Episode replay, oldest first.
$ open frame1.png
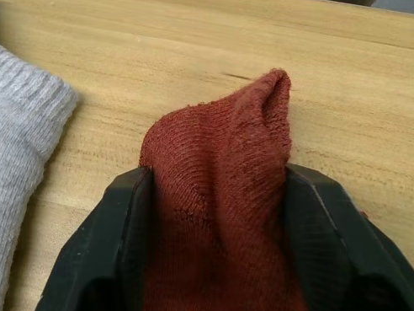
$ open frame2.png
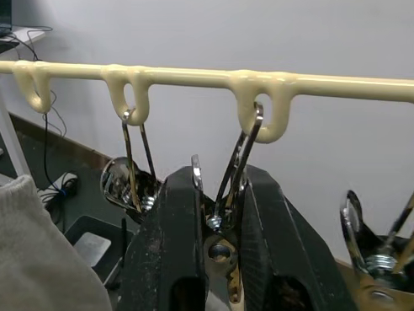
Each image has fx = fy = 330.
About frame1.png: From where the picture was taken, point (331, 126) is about 124 mm away.
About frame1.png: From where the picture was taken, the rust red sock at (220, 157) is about 91 mm away.
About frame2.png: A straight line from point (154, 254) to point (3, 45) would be 1058 mm long.
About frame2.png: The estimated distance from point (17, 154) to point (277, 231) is 1291 mm.
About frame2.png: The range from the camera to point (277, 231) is 71 mm.
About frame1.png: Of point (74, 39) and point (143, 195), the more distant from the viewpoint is point (74, 39).
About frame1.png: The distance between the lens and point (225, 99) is 100 mm.
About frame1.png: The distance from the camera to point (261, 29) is 142 mm.
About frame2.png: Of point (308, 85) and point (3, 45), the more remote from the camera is point (3, 45).
